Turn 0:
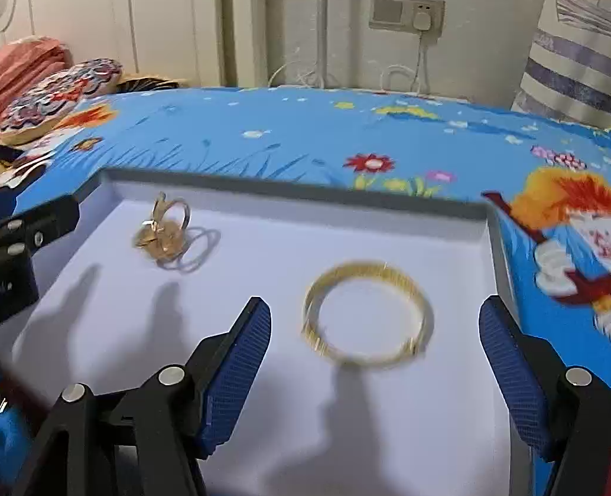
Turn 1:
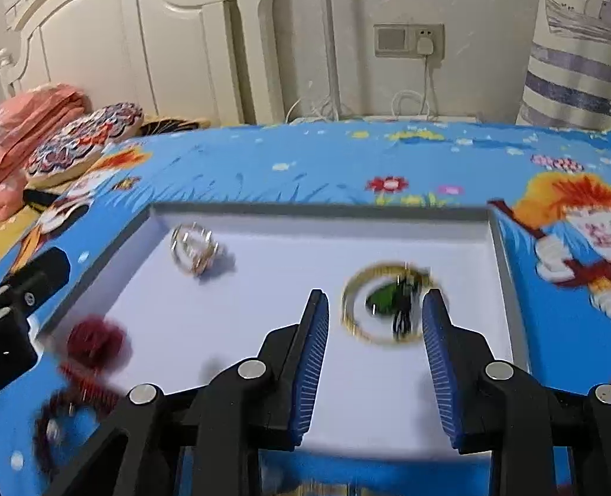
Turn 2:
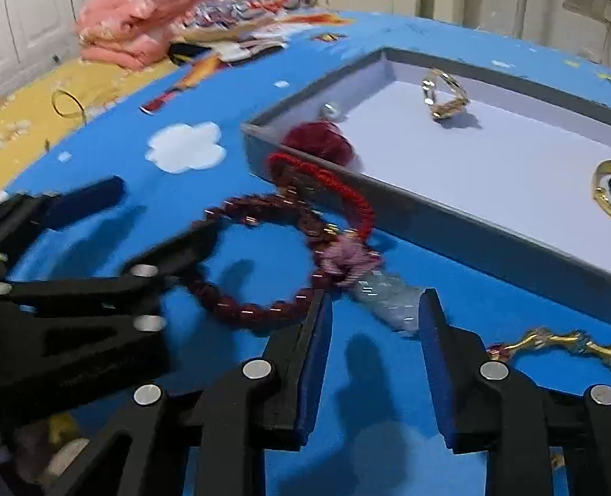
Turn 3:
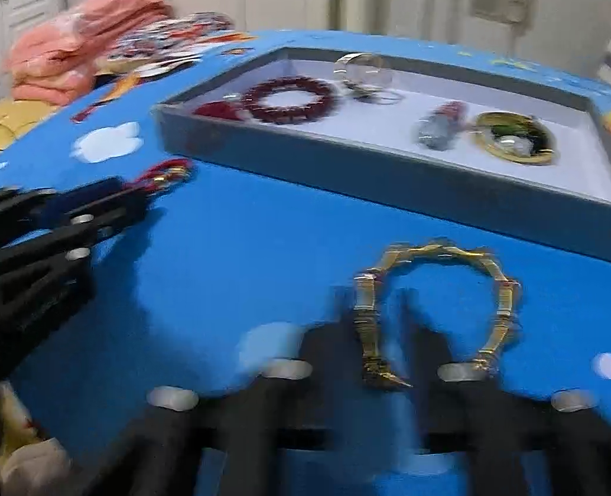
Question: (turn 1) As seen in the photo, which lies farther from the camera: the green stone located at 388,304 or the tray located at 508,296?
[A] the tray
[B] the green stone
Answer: B

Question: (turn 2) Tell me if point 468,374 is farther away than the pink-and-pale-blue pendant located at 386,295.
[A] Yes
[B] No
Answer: B

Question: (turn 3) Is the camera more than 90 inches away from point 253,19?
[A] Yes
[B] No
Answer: B

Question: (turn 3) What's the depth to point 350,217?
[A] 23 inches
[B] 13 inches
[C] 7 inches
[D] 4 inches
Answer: C

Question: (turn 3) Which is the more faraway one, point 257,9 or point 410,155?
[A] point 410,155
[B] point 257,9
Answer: B

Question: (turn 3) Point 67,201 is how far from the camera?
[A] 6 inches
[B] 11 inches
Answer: A

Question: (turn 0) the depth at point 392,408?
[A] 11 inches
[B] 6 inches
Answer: B

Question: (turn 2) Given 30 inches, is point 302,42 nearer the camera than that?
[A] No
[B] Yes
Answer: B

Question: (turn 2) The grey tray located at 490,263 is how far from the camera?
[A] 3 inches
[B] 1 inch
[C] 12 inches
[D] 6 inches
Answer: D

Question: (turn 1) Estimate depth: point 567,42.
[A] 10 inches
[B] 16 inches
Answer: B

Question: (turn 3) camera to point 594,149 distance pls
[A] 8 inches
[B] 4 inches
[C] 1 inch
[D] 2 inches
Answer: A

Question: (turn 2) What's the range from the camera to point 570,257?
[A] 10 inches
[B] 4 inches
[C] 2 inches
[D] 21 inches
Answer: B

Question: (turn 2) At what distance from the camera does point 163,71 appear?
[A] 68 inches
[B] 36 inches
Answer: B

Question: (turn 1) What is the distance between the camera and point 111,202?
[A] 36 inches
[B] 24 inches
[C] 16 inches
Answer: C

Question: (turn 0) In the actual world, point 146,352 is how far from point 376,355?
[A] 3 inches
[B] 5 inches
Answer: B

